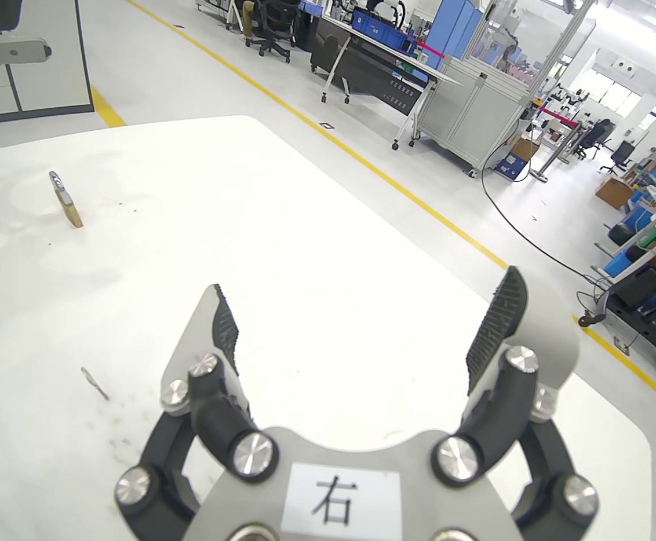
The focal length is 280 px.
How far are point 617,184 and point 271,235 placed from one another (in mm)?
6086

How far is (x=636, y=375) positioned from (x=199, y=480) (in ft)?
8.13

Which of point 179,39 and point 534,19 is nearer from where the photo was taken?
point 534,19

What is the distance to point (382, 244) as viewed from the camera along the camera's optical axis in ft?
1.56

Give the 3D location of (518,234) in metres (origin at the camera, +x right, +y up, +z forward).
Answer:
(1.683, 0.323, 2.293)

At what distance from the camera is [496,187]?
9.352 feet

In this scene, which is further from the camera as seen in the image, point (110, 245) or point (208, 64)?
point (208, 64)

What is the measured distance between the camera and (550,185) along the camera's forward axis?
3.48m

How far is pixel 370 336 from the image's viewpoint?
35.5 centimetres

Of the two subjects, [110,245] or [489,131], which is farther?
[489,131]

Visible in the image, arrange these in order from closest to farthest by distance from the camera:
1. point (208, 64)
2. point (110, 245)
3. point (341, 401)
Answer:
1. point (341, 401)
2. point (110, 245)
3. point (208, 64)

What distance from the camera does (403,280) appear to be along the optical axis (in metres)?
0.43

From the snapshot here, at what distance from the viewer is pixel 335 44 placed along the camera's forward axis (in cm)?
307.6

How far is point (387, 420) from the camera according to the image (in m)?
0.29

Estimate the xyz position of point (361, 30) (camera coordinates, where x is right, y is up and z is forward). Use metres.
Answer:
(0.324, 2.310, 2.508)

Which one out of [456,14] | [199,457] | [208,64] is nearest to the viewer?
[199,457]

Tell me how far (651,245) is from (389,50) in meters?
2.96

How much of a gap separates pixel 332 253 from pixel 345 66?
130.07 inches

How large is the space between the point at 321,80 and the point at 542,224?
3165 mm

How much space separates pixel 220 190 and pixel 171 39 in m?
3.78

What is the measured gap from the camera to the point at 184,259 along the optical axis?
35.9 centimetres

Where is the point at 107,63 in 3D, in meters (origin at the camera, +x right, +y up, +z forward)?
(-1.833, 1.713, 2.179)

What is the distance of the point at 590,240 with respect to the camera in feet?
8.83
